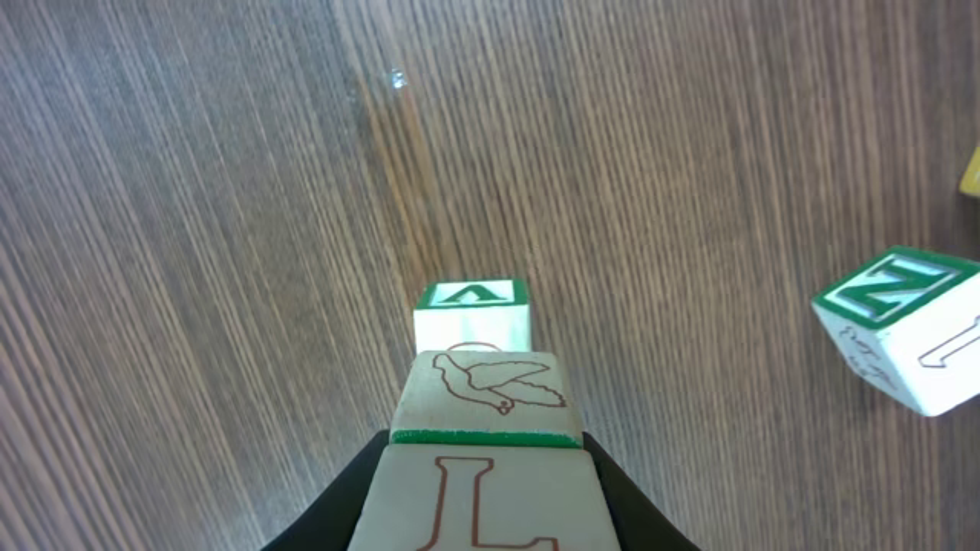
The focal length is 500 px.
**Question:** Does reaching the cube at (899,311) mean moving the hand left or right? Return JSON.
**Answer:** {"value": "right"}

